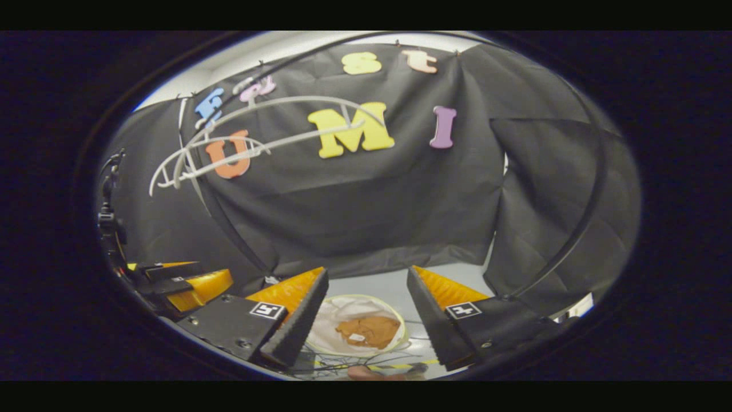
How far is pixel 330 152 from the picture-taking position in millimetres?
779

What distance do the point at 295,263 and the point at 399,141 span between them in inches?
46.08

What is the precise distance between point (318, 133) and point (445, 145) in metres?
0.633

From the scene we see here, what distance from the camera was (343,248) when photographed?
1.178 meters

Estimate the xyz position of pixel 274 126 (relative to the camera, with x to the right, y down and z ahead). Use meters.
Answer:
(-0.453, -0.521, 0.621)

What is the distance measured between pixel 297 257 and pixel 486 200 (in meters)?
1.401

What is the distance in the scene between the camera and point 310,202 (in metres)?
0.921

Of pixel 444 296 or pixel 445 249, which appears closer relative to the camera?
pixel 444 296

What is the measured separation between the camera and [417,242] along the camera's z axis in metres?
1.171

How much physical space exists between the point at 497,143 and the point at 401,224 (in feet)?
2.835

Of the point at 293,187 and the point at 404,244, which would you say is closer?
the point at 293,187

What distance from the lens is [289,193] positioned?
0.872m

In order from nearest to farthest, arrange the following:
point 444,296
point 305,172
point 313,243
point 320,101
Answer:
point 444,296, point 320,101, point 305,172, point 313,243

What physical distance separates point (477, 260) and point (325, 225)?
3.513ft

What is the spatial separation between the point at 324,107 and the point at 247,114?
428mm

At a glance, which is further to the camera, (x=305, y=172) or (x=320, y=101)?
(x=305, y=172)

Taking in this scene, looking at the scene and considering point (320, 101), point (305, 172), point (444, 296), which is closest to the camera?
point (444, 296)

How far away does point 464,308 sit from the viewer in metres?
0.071

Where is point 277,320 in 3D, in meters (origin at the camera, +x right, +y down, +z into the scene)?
(-0.045, 0.057, 0.062)

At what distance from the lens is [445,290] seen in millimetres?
101

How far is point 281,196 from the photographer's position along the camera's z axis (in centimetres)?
87.6

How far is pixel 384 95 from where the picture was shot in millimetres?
566

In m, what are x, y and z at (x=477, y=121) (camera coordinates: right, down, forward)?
(0.583, -0.586, 0.593)
